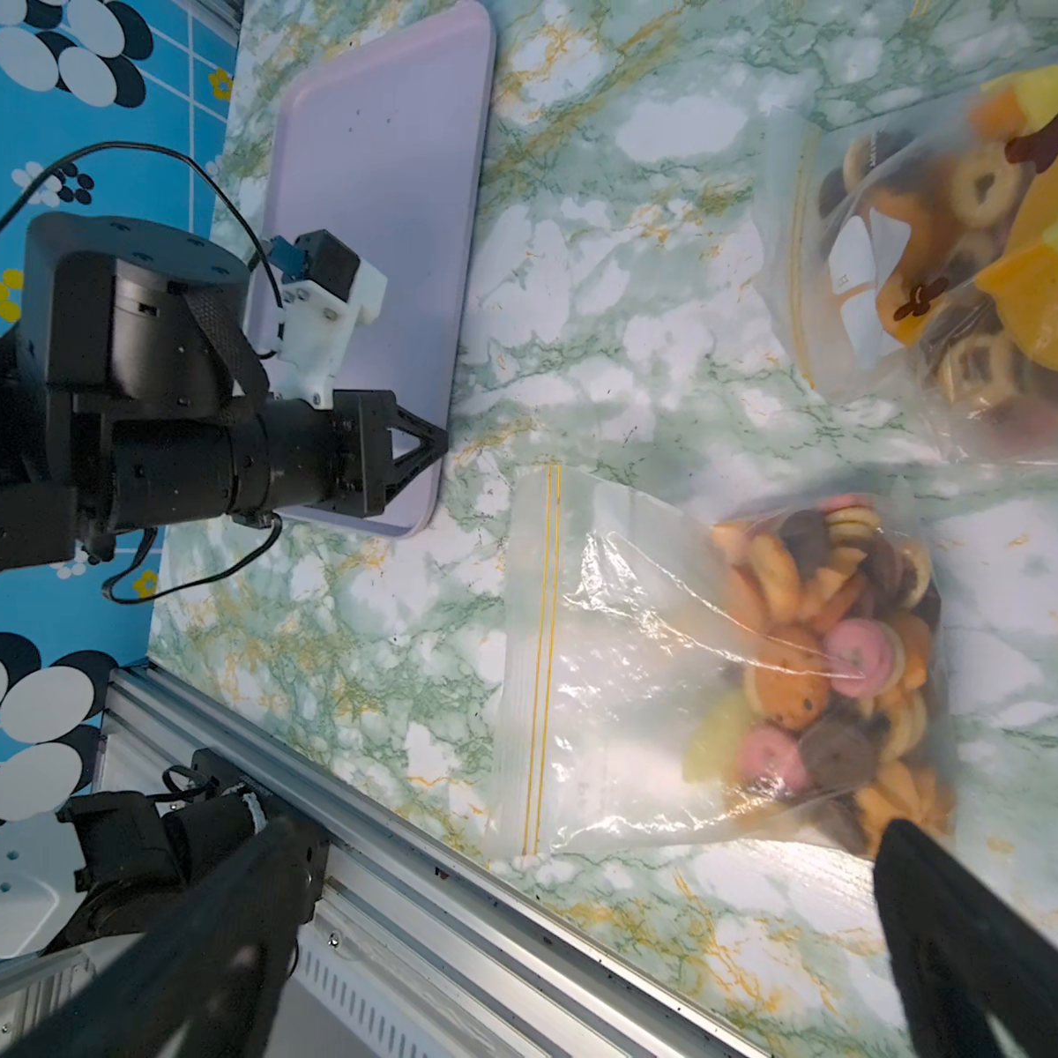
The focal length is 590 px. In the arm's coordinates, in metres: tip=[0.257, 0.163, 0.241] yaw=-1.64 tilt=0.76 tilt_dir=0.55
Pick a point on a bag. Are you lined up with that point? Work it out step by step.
Bag: pixel (725, 696)
Spot straight below the gripper: (791, 692)
Error right in the picture ≈ -0.035 m
Error up in the picture ≈ -0.006 m
Picture right, in the arm's axes = (cos(yaw), sin(yaw)) = (cos(-1.64), sin(-1.64)) = (-0.069, -0.998)
Picture up, in the arm's axes = (-sin(yaw), cos(yaw)) = (0.998, -0.069)
Move = error right * picture right + error up * picture up = -0.035 * (-0.069, -0.998) + (-0.006) * (0.998, -0.069) = (-0.004, 0.035) m
Target = tip + move = (0.257, 0.163) + (-0.004, 0.035) = (0.253, 0.198) m
Distance to move = sqrt((-0.004)^2 + 0.035^2) = 0.035 m
Lined up (within 0.02 m)? 0.035 >= 0.02, so no
